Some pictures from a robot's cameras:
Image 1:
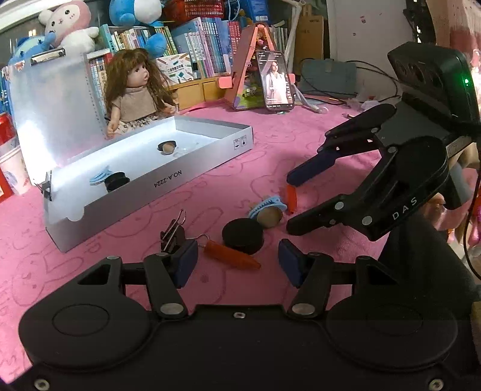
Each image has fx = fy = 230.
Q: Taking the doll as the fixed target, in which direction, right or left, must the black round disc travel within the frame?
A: left
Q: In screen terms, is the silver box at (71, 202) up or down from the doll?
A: down
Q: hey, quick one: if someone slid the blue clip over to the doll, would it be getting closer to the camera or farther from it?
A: farther
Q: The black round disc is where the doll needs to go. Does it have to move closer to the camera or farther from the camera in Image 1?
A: closer
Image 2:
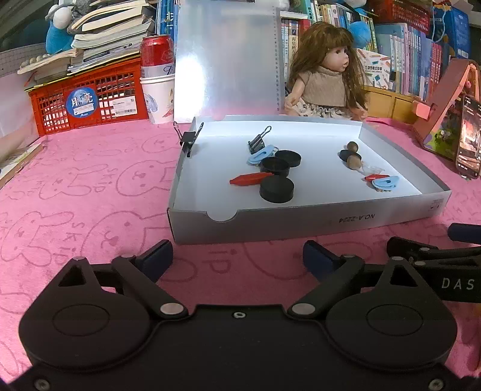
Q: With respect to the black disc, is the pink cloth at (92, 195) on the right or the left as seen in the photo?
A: left
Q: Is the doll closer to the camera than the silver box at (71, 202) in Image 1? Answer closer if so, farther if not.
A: farther
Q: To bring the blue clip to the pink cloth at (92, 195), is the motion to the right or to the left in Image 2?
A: left
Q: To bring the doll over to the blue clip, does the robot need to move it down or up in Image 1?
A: down
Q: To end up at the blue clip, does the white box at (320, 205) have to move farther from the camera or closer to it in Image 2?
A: farther
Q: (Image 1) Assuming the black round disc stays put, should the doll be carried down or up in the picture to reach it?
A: down
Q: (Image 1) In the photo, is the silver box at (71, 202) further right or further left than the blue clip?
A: left
